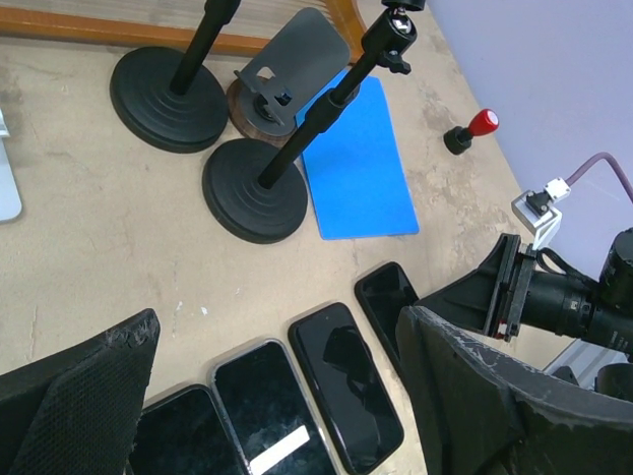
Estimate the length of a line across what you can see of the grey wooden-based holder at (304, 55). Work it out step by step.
Real span ~ 12.5 cm
Opposite edges: (246, 117), (336, 33)
Apparent span = sqrt((336 - 246)**2 + (117 - 33)**2) = 123 px
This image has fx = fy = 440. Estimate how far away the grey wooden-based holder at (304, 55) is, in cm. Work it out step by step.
Depth = focal length * real span / apparent span = 440 * 12.5 / 123 = 44.7 cm
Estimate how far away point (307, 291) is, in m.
0.43
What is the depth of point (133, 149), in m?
0.39
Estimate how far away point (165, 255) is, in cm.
36.9
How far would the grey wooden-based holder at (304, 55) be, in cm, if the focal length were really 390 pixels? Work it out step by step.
Depth = focal length * real span / apparent span = 390 * 12.5 / 123 = 39.6 cm
